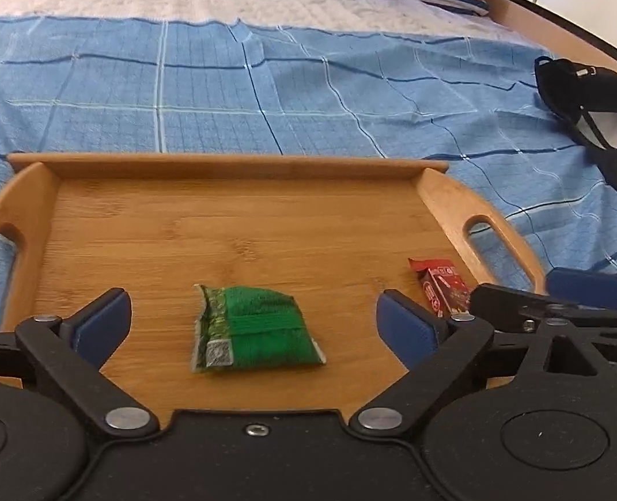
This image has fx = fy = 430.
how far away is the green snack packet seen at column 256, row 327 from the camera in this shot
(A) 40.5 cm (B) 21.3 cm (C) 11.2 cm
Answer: B
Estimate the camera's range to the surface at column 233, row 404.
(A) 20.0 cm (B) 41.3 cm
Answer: A
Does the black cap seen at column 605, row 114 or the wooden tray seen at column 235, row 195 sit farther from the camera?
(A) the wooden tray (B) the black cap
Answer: B
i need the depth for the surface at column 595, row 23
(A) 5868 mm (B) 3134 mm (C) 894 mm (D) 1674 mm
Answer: C
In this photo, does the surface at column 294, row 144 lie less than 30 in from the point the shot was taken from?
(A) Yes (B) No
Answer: A
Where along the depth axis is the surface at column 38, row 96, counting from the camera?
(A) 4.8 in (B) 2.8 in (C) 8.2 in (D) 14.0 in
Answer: D
